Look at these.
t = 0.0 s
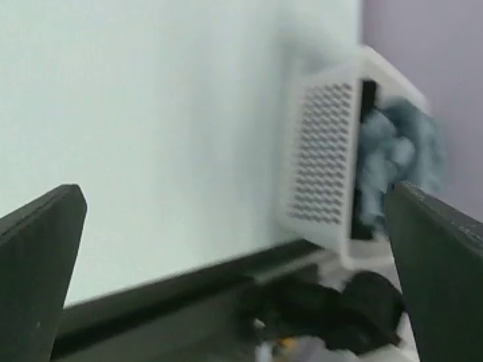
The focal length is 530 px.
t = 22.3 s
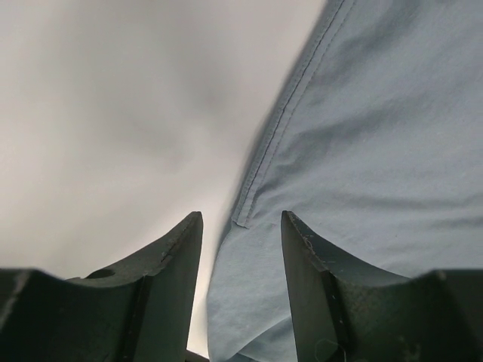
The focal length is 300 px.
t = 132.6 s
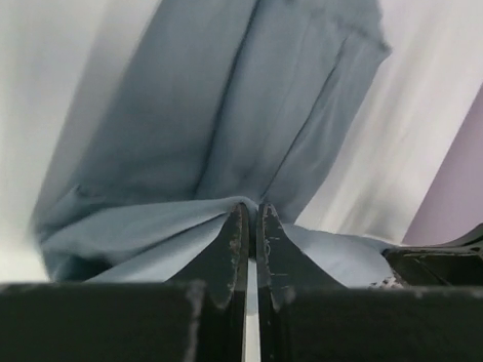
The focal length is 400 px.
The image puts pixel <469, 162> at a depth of 77.2 cm.
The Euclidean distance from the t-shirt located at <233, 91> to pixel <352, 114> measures 18.4 cm.
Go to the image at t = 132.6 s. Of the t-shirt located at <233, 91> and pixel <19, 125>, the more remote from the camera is the t-shirt located at <233, 91>.
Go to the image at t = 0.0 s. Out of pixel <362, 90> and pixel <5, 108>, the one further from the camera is pixel <362, 90>.
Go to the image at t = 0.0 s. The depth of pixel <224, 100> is 55.8 cm.
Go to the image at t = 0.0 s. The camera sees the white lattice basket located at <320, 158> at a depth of 63.1 cm.
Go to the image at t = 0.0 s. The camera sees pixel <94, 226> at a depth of 41.7 cm.
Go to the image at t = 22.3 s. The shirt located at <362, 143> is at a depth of 18.7 cm.
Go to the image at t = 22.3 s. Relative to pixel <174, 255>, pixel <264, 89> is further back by 6.9 cm.
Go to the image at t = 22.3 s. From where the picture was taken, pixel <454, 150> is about 21.2 cm away.
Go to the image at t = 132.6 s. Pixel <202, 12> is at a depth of 22.9 cm.
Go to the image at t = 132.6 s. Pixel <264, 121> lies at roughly 31.6 cm from the camera.
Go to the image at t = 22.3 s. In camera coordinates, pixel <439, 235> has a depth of 26.5 cm.
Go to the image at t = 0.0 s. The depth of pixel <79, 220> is 14.8 cm.
